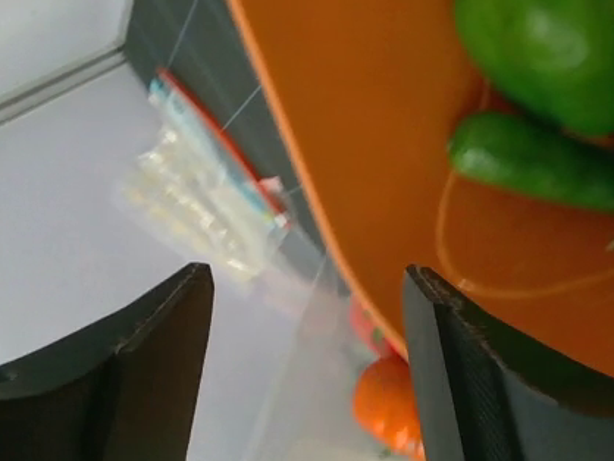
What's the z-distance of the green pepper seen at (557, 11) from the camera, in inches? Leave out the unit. 7.4
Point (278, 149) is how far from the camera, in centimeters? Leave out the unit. 62.0
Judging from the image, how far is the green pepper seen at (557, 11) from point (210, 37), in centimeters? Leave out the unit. 46.2
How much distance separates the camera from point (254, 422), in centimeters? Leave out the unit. 90.8
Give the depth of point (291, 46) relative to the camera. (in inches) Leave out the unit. 8.0
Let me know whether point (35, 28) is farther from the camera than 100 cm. no
